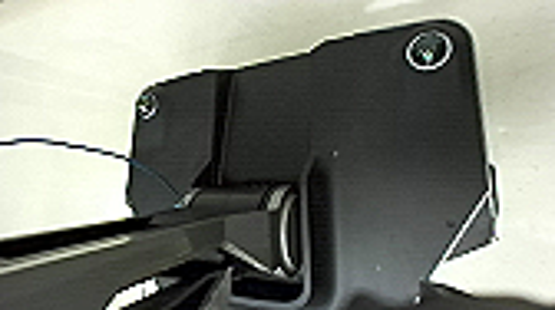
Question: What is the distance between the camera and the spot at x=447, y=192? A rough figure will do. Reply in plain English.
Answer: Approximately 38 centimeters.

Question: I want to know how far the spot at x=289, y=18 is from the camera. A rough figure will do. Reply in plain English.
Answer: It's about 82 centimeters away.

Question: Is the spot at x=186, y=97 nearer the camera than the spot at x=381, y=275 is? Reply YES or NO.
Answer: NO

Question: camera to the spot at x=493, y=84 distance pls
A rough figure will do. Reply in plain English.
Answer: It's roughly 60 centimeters from the lens.

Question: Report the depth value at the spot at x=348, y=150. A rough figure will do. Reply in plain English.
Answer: 44 centimeters.

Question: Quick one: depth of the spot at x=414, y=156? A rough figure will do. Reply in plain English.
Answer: I'd estimate 41 centimeters.

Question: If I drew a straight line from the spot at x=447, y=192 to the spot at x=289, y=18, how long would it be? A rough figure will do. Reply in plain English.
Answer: The distance is about 64 centimeters.

